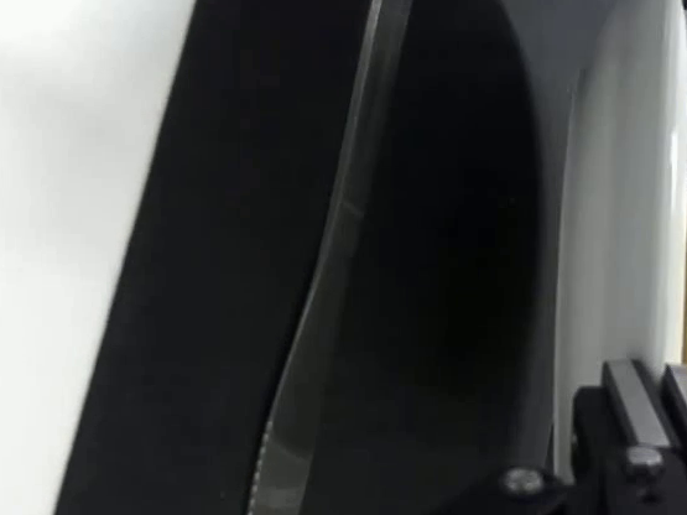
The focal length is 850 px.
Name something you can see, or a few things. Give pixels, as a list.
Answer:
- plates [622, 194]

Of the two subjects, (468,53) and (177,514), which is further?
(468,53)

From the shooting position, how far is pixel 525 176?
33.2 centimetres

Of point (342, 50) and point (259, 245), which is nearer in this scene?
point (259, 245)

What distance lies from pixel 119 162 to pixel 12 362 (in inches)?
1.49

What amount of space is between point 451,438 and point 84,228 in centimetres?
17.7

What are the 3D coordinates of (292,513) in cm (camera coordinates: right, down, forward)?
(-1.2, 6.3, 20.9)

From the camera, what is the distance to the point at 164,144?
0.540 feet

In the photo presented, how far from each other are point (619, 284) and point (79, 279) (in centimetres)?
10.9

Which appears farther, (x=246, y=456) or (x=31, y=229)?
(x=246, y=456)

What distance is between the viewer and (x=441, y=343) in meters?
0.276

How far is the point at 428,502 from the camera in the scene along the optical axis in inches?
11.07

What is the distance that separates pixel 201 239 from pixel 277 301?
1.15 inches

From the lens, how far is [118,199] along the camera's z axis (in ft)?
0.513

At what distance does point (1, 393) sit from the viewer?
140mm

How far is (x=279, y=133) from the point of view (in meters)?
0.193

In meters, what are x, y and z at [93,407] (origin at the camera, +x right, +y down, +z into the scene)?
(-0.043, 0.026, 0.155)

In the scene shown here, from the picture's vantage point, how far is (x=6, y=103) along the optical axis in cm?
13.7
